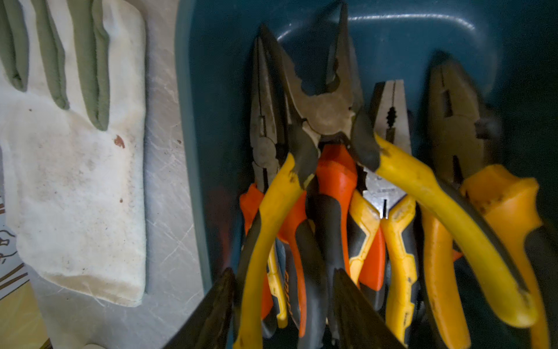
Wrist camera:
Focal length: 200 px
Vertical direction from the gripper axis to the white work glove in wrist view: up
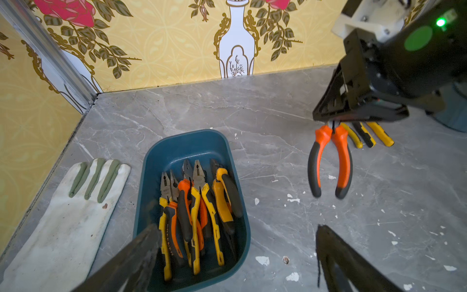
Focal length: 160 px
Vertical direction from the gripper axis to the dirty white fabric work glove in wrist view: down
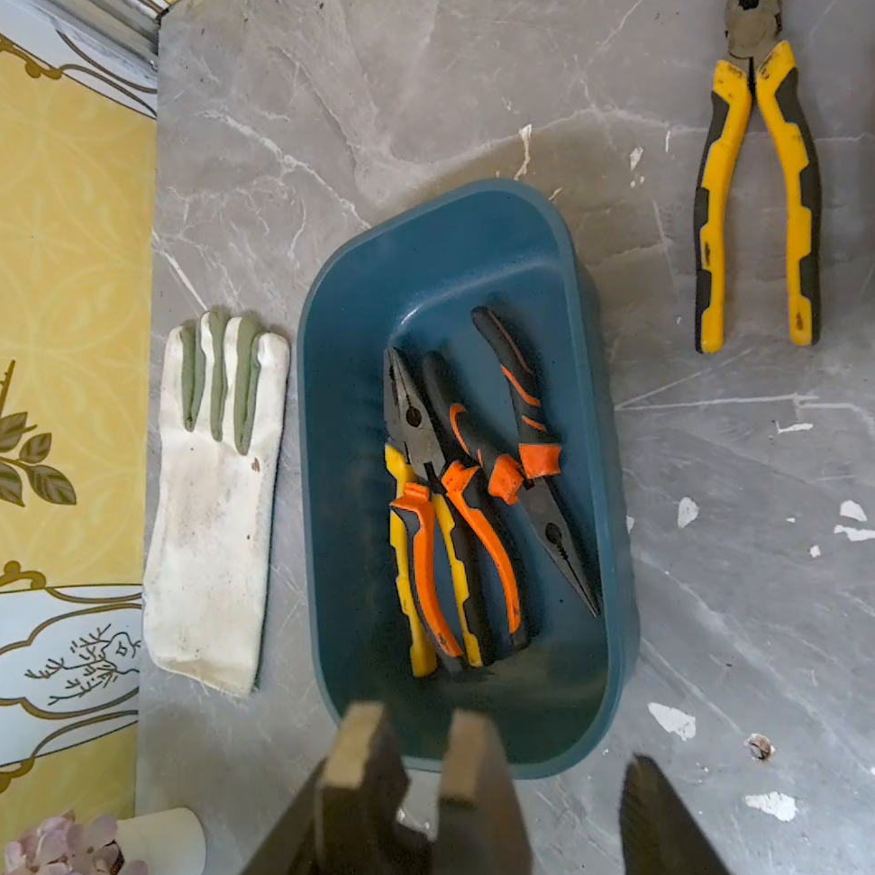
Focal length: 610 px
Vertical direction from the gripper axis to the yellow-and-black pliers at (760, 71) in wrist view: up
